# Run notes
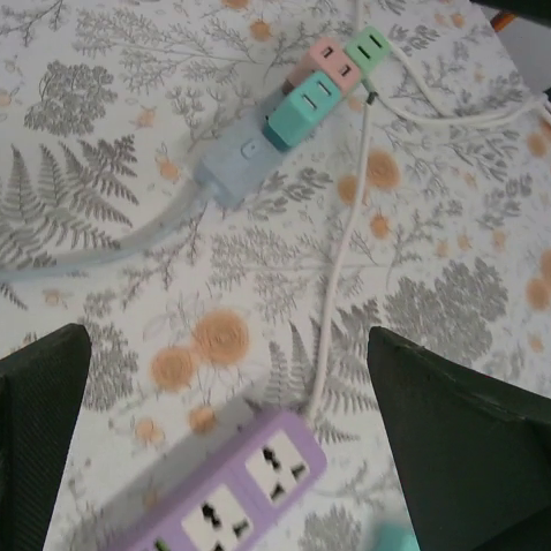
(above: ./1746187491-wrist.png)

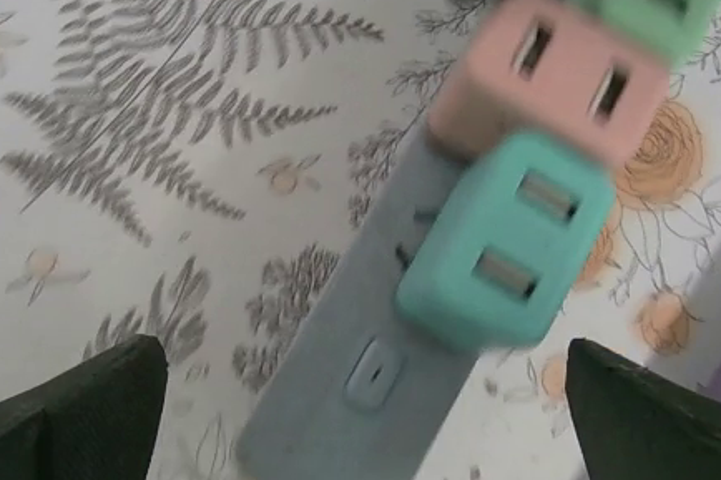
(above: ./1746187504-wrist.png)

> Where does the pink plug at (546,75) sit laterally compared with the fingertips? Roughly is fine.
right by 4 cm
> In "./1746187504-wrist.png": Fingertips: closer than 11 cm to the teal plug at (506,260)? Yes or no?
yes
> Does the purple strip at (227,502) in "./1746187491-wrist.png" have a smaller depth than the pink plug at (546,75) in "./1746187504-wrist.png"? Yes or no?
no
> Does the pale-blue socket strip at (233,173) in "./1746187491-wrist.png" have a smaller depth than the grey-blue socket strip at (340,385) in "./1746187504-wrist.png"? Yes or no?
no
